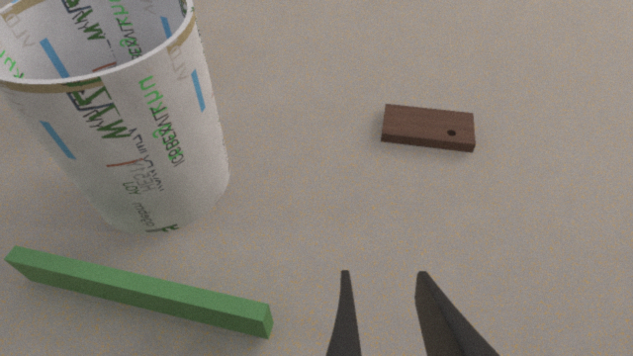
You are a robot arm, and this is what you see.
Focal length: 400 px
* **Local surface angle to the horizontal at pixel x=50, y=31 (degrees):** 88
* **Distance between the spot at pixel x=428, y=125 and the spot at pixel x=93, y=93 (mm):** 216
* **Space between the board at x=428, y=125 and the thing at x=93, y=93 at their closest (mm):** 110
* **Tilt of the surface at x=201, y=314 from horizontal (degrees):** 90
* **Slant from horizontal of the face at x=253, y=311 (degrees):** 0
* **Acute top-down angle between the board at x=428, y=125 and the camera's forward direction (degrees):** 78
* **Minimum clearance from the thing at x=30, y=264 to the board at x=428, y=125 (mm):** 149
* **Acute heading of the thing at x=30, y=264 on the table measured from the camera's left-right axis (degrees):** 14
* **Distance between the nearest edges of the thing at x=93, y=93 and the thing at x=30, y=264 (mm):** 32
